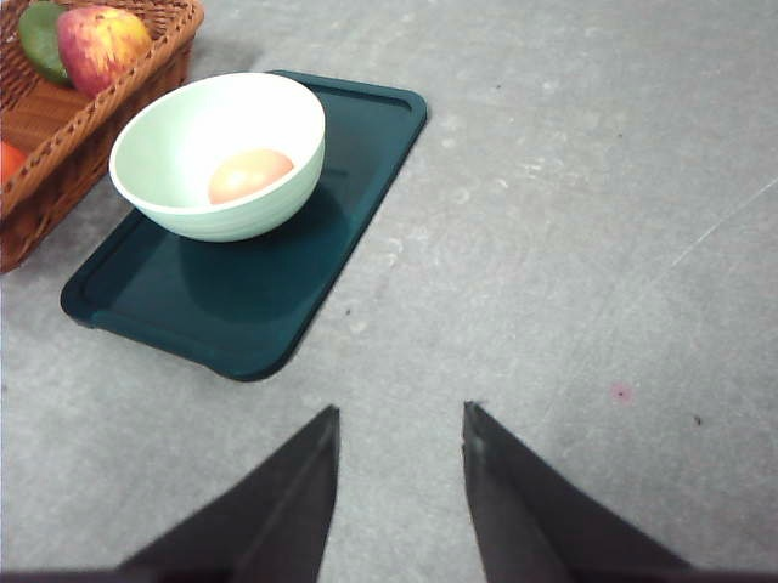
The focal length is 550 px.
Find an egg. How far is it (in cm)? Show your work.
Location: (249, 170)
Edge pixels: (209, 186), (288, 157)
Apparent size = √((288 - 209)² + (186 - 157)²) = 84 px
Physical size ≈ 5.4 cm
Distance from the camera = focal length × physical size / apparent size = 550 × 5.4 / 84 = 35.4 cm
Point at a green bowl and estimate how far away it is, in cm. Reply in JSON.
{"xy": [172, 146], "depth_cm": 37.9}
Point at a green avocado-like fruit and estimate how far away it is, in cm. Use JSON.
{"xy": [39, 17], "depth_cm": 45.7}
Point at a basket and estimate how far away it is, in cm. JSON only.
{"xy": [68, 130], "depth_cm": 36.2}
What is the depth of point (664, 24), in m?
0.475
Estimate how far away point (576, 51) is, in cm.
46.4
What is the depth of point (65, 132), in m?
0.358
